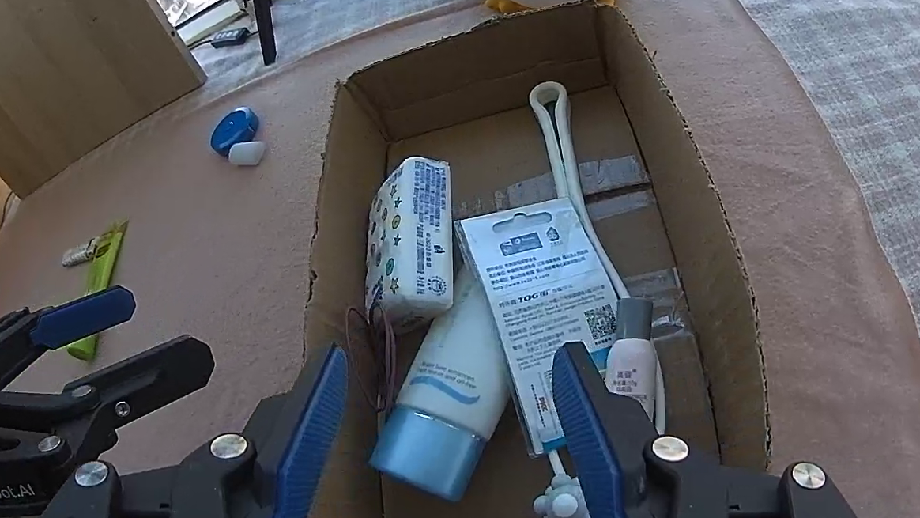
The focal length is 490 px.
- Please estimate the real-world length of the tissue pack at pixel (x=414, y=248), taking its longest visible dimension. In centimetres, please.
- About 8 centimetres.
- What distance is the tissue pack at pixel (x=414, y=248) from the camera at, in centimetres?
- About 22 centimetres.
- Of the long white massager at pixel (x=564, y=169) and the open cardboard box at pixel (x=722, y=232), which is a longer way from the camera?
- The long white massager.
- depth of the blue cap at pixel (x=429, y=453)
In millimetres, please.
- About 177 millimetres.
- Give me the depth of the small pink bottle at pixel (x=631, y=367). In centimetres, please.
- About 17 centimetres.
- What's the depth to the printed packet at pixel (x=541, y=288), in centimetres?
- About 21 centimetres.
